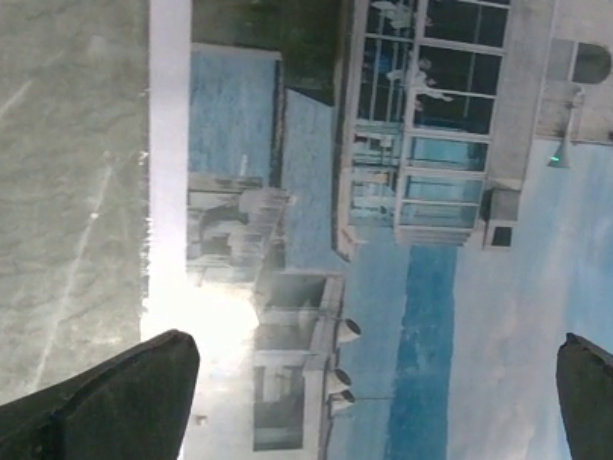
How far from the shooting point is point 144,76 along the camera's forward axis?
260mm

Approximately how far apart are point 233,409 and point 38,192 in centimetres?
12.2

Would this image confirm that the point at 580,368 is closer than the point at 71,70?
Yes

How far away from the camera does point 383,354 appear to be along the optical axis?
0.30 metres

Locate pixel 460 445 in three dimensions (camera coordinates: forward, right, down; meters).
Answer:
(0.319, 0.078, 0.109)

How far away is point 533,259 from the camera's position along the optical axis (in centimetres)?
29.4

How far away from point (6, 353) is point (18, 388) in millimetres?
17

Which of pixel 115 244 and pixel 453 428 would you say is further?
pixel 453 428

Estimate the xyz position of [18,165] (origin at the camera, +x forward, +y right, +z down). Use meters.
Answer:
(0.265, -0.107, -0.024)

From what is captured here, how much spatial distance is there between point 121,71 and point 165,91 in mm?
18

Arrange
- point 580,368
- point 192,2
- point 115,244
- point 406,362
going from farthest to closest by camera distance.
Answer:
point 406,362
point 115,244
point 192,2
point 580,368

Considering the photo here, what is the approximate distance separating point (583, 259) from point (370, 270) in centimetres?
10.4

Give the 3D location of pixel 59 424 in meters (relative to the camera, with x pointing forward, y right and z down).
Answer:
(0.095, -0.034, 0.027)

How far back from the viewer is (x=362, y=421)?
12.14 inches

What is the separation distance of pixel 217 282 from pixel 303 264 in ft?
0.12

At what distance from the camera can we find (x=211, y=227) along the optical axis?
27.5cm

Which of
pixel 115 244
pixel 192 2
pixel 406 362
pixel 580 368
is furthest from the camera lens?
pixel 406 362

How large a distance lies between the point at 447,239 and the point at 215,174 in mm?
103

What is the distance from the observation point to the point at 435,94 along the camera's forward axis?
269mm

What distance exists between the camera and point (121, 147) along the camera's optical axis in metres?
0.27

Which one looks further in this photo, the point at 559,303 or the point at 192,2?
the point at 559,303

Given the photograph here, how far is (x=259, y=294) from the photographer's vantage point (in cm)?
28.5

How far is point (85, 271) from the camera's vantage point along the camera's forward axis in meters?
0.28
